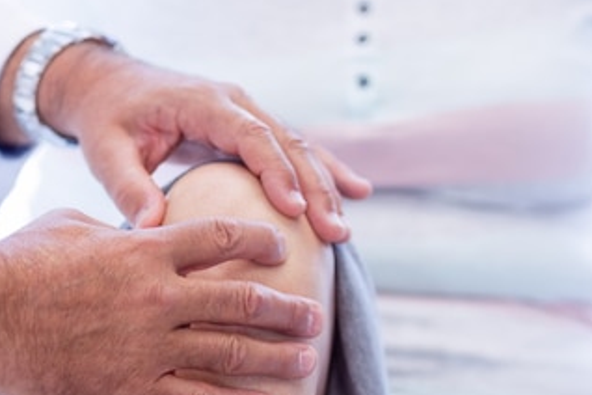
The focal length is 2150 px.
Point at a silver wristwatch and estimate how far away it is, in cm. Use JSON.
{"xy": [36, 73], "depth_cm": 97.4}
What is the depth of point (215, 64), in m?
1.07
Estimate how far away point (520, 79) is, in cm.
104.3
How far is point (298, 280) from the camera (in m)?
0.85
